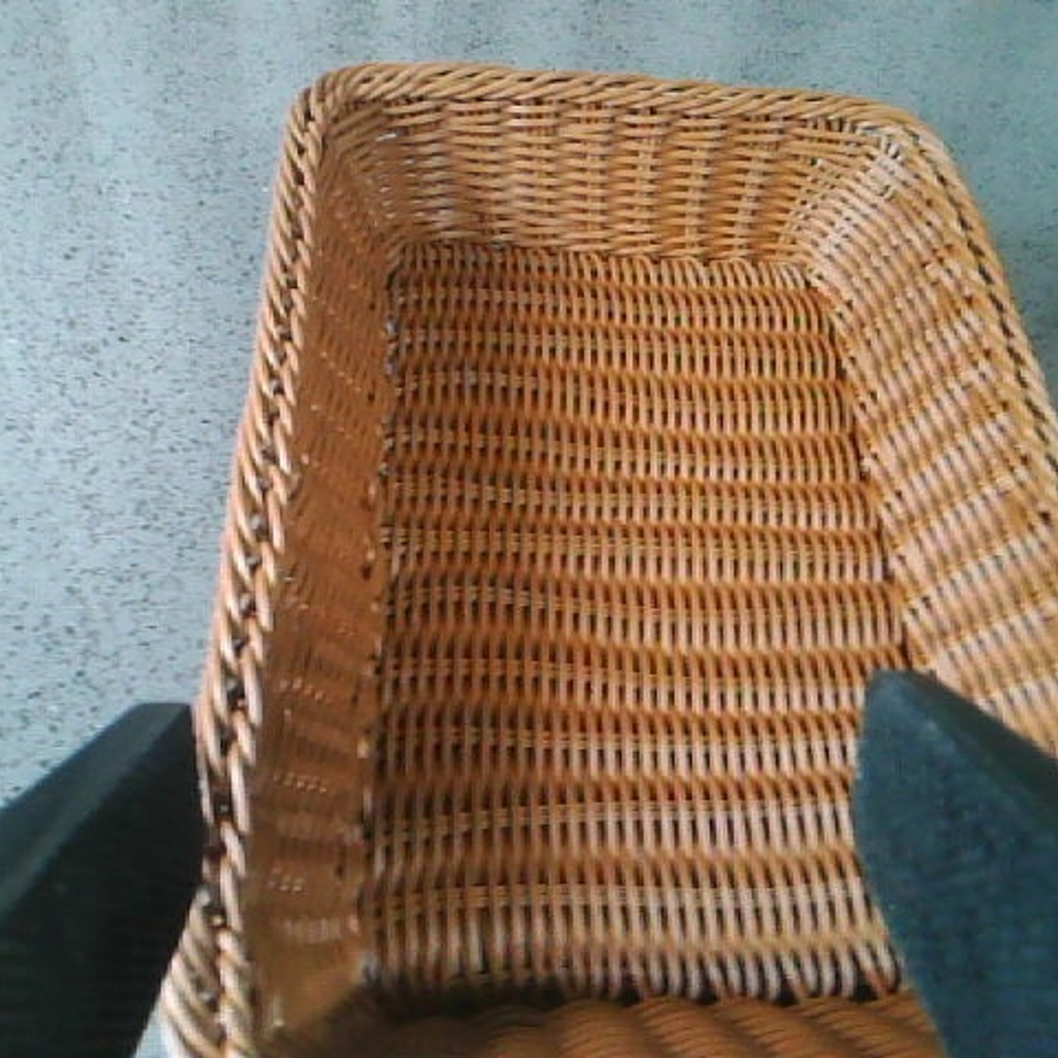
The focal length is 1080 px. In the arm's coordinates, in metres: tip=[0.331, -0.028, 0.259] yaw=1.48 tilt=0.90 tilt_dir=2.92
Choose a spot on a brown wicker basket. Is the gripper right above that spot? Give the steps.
Brown wicker basket: pixel (651, 430)
Spot straight below the gripper: (408, 985)
Gap right in the picture ~ 0.070 m
Gap up in the picture ~ 0.180 m
Picture right, in the arm's axes = (cos(yaw), sin(yaw)) = (cos(1.48), sin(1.48)) = (0.091, 0.996)
Picture up, in the arm's axes = (-sin(yaw), cos(yaw)) = (-0.996, 0.091)
Move = gap right * picture right + gap up * picture up = 0.070 * (0.091, 0.996) + 0.180 * (-0.996, 0.091) = (-0.173, 0.086) m
Target = tip + move = (0.331, -0.028) + (-0.173, 0.086) = (0.158, 0.058) m
Length of the move = sqrt((-0.173)**2 + 0.086**2) = 0.193 m
Lined up (within 0.02 m)? 0.193 >= 0.02, so no
